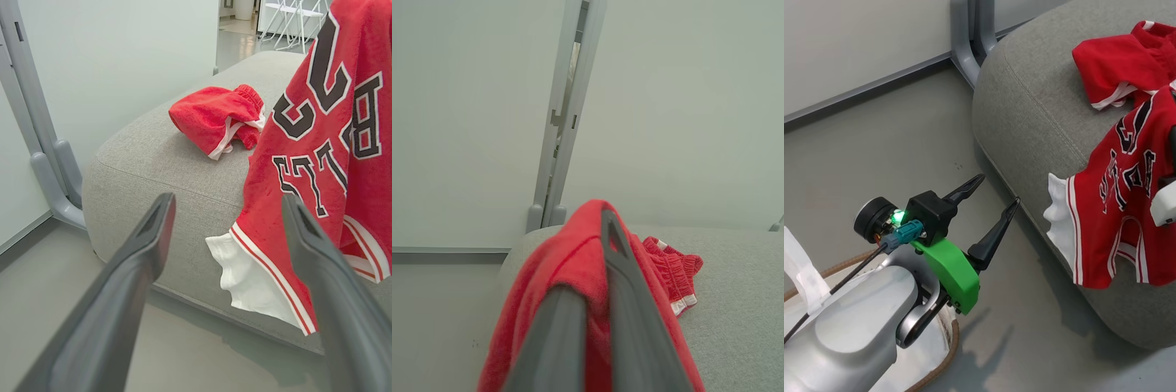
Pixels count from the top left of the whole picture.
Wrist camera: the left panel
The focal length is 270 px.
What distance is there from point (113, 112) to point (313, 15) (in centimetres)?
311.0

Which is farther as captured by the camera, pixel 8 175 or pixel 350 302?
pixel 8 175

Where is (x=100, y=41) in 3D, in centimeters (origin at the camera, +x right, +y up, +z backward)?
(-25.0, 40.4, -69.8)

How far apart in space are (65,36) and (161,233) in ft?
2.32

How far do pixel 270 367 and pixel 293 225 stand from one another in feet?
1.74

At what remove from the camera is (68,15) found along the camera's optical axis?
1.974 feet

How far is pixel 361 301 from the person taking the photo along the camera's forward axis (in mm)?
60

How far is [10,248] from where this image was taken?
71.2 cm

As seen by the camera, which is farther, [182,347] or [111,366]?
[182,347]

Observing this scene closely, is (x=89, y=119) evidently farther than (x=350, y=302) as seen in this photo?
Yes

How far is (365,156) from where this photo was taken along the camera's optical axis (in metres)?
0.20

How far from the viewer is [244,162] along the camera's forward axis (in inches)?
15.67

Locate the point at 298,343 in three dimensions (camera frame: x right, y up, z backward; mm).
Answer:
(165, -240, -419)

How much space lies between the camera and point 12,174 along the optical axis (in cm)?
60.4

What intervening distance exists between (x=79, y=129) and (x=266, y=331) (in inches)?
25.99

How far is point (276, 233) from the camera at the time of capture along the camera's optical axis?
0.29 m

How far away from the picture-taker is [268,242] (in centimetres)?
30.4
